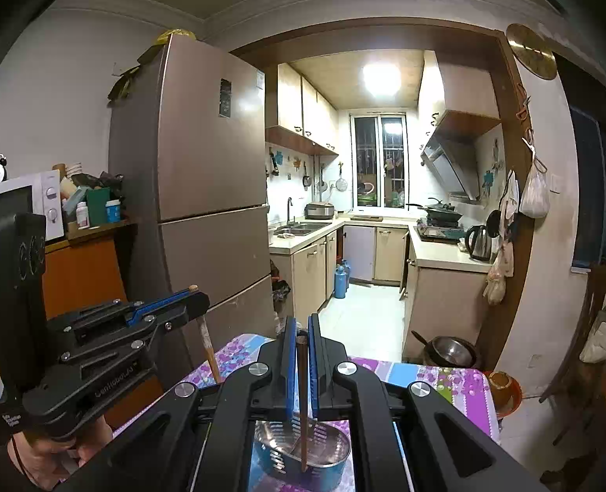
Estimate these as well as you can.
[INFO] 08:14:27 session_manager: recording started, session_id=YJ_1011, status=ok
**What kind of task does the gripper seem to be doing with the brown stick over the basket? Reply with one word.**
Placing

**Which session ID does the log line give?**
The session ID is YJ_1011.

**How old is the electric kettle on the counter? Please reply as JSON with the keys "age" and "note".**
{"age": null, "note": "The kettle's age can't be told from a photo."}

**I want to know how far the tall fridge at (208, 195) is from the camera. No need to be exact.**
80 cm

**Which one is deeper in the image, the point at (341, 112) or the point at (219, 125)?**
The point at (341, 112)

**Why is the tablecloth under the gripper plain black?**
It isn't plain black; it's a colourful patterned cloth with purple and blue areas.

